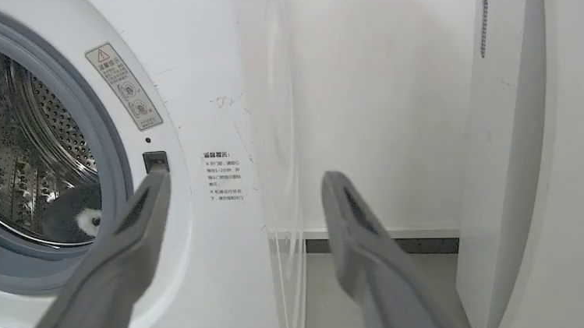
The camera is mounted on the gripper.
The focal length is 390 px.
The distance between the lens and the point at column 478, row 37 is 59.1cm.
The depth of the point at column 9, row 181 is 53.7cm.
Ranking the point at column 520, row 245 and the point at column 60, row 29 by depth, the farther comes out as the point at column 520, row 245.
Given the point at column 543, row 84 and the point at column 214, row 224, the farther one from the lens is the point at column 543, row 84.
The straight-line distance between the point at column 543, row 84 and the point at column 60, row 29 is 51.7cm.
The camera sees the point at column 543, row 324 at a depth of 58.5cm.
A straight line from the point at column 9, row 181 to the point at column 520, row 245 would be 75.6cm long.
